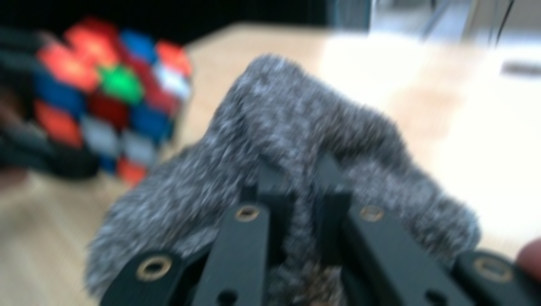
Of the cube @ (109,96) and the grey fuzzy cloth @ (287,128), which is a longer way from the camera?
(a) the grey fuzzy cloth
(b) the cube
b
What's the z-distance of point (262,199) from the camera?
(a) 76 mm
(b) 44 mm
a
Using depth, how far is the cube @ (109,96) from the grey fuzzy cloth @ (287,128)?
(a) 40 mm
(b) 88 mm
b
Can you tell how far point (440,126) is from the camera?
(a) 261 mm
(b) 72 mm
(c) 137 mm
a
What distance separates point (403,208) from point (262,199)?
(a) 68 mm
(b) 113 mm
a
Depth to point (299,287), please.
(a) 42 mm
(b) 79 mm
b
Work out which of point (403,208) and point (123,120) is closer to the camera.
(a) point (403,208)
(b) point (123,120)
a
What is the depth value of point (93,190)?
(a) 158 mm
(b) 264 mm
b
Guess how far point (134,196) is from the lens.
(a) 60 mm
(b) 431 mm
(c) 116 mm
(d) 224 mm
c
